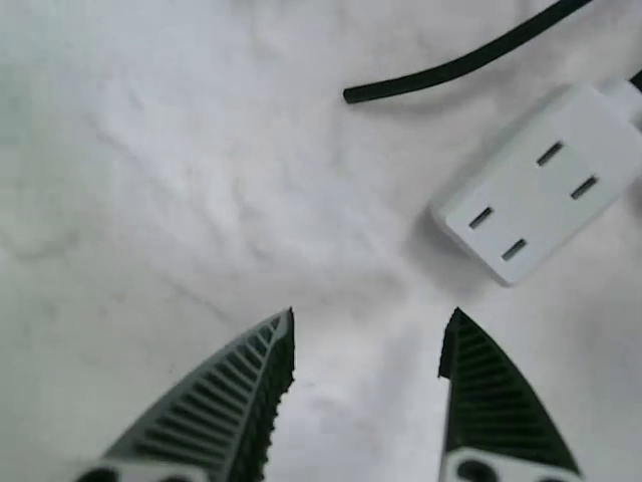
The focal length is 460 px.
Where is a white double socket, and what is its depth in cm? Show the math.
Pixel: (542, 196)
Opposite edges: (510, 124), (591, 220)
Apparent size = √((591 - 510)² + (220 - 124)²) = 126 px
True size ≈ 3.3 cm
Depth = focal length · true size / apparent size = 460 · 3.3 / 126 = 12.0 cm
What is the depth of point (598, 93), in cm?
11.5
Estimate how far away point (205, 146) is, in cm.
13.0
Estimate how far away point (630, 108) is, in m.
0.116
